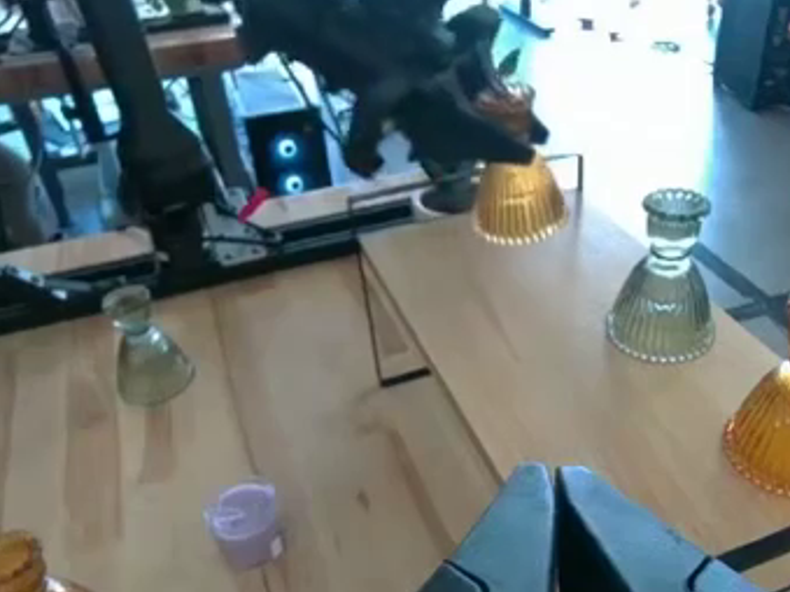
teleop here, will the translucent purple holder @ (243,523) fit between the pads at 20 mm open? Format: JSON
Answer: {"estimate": false}
